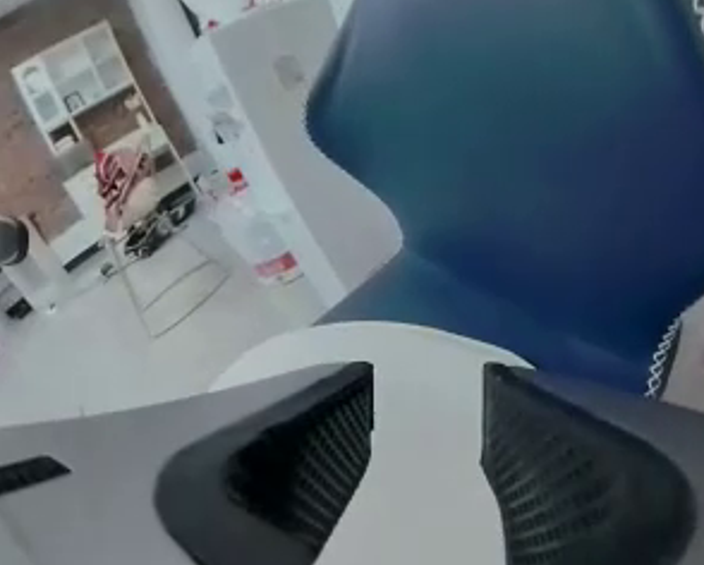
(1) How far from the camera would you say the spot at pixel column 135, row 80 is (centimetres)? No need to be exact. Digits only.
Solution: 319
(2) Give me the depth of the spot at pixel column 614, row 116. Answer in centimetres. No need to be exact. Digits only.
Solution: 14
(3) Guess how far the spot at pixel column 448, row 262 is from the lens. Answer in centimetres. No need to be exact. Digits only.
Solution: 43
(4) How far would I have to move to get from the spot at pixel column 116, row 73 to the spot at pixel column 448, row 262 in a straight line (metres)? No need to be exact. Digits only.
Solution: 4.15
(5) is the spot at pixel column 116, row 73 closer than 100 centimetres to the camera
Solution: no
